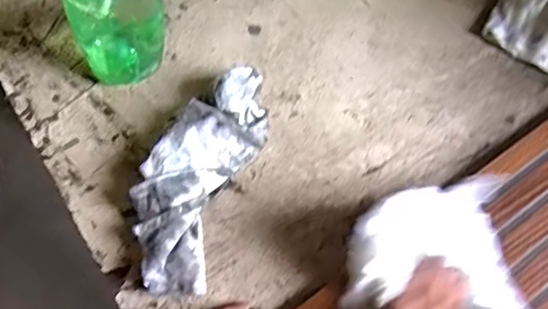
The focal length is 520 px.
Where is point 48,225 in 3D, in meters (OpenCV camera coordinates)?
(-0.563, 0.177, 1.285)

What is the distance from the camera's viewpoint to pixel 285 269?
50.9cm

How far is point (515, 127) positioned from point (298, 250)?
0.277 metres

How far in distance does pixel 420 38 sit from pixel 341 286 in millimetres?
312

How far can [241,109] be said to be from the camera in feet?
1.830

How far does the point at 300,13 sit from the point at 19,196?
992mm

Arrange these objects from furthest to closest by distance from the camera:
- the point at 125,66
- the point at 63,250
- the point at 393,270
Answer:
the point at 63,250
the point at 125,66
the point at 393,270

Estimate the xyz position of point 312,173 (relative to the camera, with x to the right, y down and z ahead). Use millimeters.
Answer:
(40, 20, 552)

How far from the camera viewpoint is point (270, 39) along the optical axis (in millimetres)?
622

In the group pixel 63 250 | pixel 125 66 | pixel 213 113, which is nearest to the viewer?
pixel 213 113

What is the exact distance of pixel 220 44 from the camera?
2.033ft

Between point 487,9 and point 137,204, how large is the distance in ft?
1.529

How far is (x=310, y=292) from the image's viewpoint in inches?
19.56

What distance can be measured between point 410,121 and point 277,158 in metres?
0.154

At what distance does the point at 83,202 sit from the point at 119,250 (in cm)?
6.7

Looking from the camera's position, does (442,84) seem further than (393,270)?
Yes

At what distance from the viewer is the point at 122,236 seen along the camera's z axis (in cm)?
52.3

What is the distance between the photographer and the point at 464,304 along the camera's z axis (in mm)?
464

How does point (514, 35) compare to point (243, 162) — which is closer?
point (243, 162)

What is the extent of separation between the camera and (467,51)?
61.2 centimetres

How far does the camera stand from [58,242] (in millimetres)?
1278

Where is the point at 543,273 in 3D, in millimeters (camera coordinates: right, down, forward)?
(254, 112, 494)

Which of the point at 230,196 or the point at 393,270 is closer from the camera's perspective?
the point at 393,270
